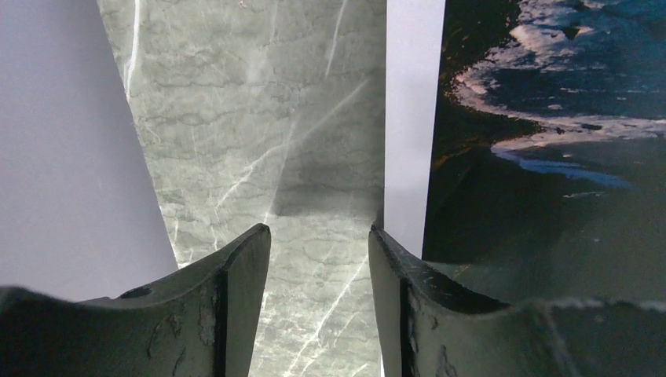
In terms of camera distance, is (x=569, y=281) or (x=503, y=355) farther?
(x=569, y=281)

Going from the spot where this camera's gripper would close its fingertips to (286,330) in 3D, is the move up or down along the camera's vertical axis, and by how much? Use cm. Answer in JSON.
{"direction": "down", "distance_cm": 6.7}

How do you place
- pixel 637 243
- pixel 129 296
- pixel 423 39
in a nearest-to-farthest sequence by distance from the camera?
pixel 129 296 < pixel 423 39 < pixel 637 243

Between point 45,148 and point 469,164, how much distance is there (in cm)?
17.2

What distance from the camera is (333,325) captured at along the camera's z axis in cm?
19.0

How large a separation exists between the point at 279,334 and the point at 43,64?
178mm

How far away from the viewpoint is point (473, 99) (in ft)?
0.379

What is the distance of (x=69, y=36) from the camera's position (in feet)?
0.450

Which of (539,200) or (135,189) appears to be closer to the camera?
(539,200)

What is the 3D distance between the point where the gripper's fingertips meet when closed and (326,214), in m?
0.008

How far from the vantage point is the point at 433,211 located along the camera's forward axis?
142mm

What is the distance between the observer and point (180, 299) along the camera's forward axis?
6.8cm

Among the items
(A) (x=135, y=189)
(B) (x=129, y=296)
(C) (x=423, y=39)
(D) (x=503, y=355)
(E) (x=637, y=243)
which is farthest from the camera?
(A) (x=135, y=189)

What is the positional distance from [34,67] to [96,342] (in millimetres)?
140

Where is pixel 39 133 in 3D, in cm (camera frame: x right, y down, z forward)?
(-11.9, -2.3, 13.7)

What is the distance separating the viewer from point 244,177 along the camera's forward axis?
0.508ft

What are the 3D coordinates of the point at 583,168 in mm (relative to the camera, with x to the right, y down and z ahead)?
(89, -8, 119)

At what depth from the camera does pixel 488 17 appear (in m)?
0.101

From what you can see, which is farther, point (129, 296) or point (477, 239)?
point (477, 239)

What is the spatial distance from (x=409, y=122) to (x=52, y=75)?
145mm

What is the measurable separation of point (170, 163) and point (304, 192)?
0.068 metres

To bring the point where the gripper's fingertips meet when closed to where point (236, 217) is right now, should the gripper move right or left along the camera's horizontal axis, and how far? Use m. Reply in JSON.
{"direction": "left", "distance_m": 0.041}

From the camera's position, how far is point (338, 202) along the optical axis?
14.8 centimetres

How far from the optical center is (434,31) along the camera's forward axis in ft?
0.350

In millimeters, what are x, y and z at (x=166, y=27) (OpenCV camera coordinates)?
(-64, -63, 129)

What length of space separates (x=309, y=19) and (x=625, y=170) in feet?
0.395

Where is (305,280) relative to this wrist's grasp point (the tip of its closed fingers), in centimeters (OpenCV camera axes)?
(-0.8, 2.9, 2.8)
